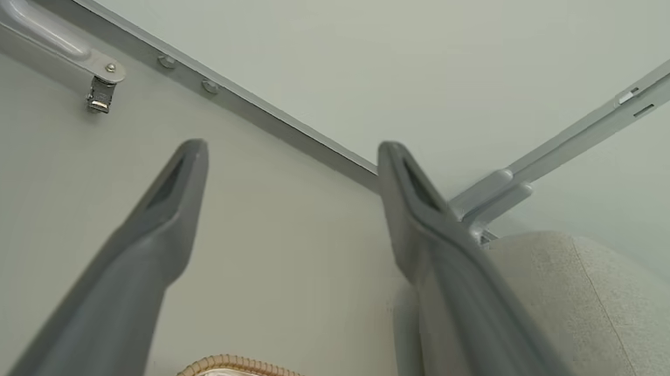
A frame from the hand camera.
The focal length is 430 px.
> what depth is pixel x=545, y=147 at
The depth is 0.909 m.
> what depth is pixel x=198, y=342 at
The depth is 0.576 m.
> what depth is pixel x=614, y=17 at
The depth is 0.710 m.
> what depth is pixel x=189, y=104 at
The depth is 0.828 m.
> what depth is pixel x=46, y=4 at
The depth is 0.709 m.
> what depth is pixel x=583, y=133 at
The depth is 0.880 m.
